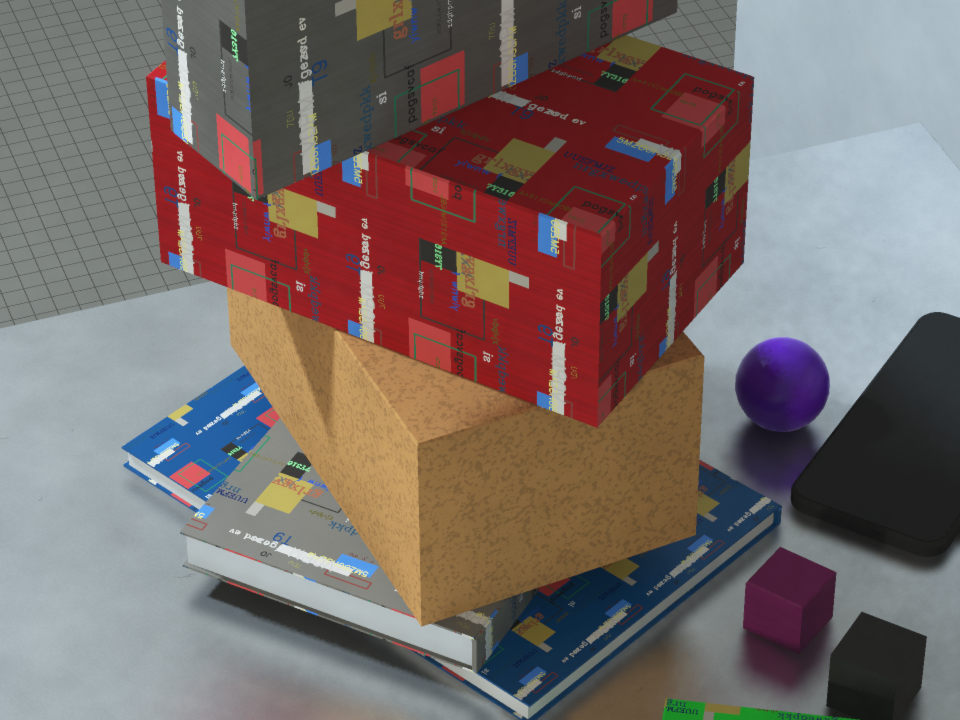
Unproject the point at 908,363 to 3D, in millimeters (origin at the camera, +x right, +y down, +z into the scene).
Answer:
(184, 2, 1434)

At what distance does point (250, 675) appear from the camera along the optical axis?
1.30 metres

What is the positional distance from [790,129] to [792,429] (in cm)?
74.8

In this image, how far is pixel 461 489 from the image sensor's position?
1.24 meters

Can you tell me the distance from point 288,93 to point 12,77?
1889 millimetres

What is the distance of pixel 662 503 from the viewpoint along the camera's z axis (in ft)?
4.26

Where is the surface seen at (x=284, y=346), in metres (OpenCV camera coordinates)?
(-0.078, -0.005, 1.339)

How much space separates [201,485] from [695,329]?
0.782 feet

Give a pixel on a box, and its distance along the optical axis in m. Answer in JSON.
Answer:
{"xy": [499, 225], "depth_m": 1.194}

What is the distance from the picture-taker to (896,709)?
127.1 centimetres

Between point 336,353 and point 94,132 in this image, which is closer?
point 336,353

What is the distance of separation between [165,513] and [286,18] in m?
0.29

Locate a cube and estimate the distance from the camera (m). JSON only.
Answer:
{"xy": [876, 669], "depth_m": 1.262}

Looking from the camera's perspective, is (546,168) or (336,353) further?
(336,353)

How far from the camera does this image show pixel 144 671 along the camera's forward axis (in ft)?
4.27

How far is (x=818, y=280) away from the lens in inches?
58.78

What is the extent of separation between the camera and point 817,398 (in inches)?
54.80

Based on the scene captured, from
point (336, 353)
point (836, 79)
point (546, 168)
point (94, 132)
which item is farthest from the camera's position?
point (94, 132)

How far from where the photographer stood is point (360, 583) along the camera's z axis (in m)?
1.30
